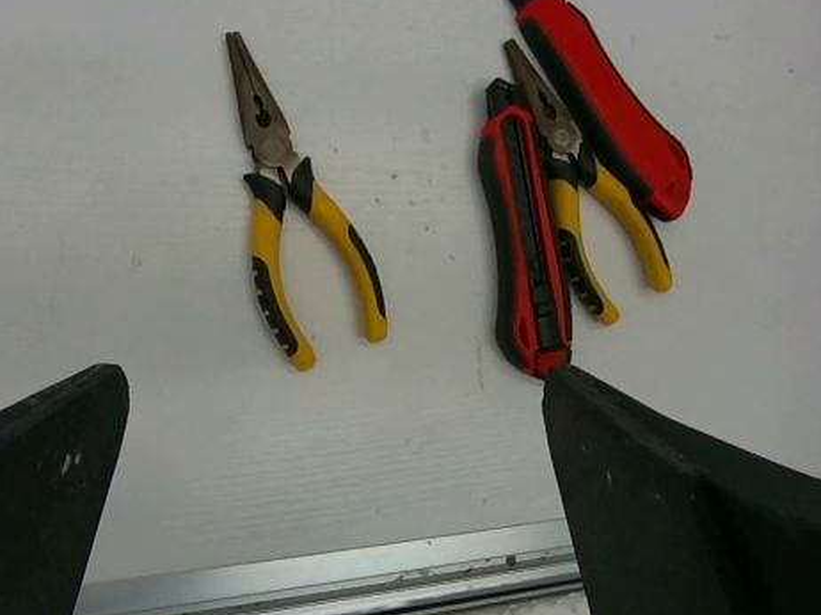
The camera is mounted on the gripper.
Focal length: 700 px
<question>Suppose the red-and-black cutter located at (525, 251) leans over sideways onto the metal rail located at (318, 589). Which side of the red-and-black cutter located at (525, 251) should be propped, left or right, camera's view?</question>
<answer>Left.</answer>
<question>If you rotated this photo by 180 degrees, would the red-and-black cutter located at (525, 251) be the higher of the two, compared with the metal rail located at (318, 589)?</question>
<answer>No.</answer>
